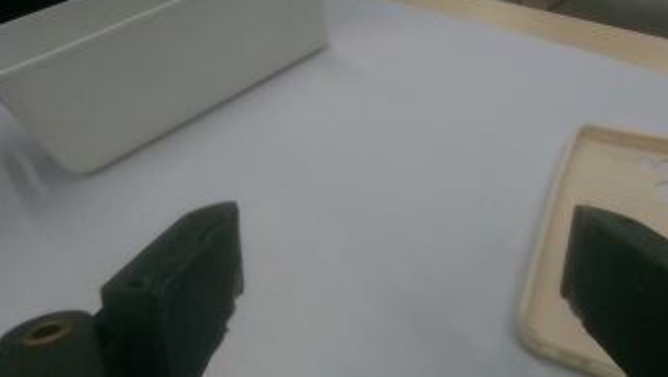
which of the case at x=615, y=187 and the bin at x=164, y=57 does the camera see from farther away Answer: bin
Depth reading at the point at x=594, y=77, in cm? Leave out the unit. Answer: 32.1
How far does the point at x=610, y=374 lie from the point of view of this shot, in cm? Leave out the unit. Answer: 17.1
Measure how much further back the point at x=0, y=165 is relative to the point at x=578, y=348. I need it in cm. Leave out the unit. Answer: 19.1
How far is the point at x=250, y=22 from where the picture was taken, in cm? Leave out the unit. Answer: 36.3
